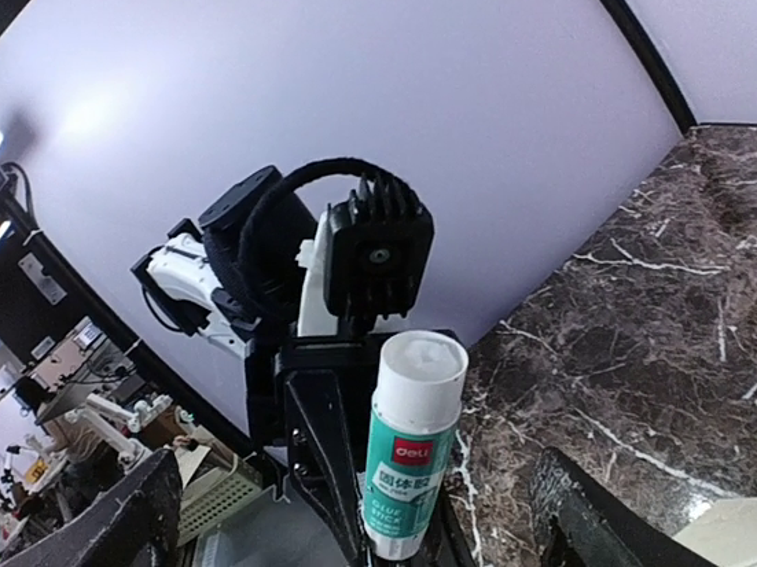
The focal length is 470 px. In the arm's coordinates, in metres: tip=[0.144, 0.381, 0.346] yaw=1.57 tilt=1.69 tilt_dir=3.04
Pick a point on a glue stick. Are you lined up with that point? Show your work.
Glue stick: at (423, 364)
Where the gripper would land, going straight down: below the picture
Gap right in the picture ~ 0.023 m
Gap up in the picture ~ 0.022 m
Picture right, in the arm's axes = (cos(yaw), sin(yaw)) = (cos(1.57), sin(1.57)) = (0.001, 1.000)
Picture up, in the arm's axes = (-sin(yaw), cos(yaw)) = (-1.000, 0.001)
Move = gap right * picture right + gap up * picture up = 0.023 * (0.001, 1.000) + 0.022 * (-1.000, 0.001) = (-0.022, 0.023) m
Goal = tip + move = (0.144, 0.381) + (-0.022, 0.023) = (0.122, 0.404) m
Length of the move = sqrt((-0.022)**2 + 0.023**2) = 0.032 m
Lined up (within 0.02 m)? 0.032 >= 0.02, so no
